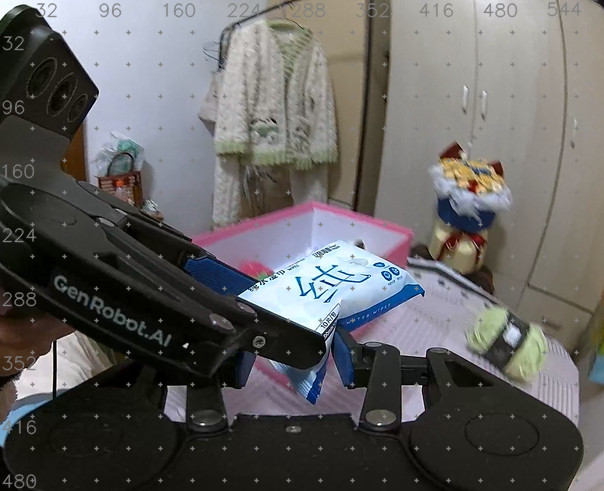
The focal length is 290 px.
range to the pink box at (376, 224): 49 cm.
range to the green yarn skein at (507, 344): 30 cm.
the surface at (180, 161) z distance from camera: 153 cm.
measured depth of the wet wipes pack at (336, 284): 16 cm.
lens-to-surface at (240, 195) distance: 122 cm.
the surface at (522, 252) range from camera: 87 cm.
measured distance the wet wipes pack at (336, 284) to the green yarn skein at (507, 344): 30 cm.
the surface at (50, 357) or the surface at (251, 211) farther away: The surface at (251, 211).
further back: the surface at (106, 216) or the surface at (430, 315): The surface at (430, 315).
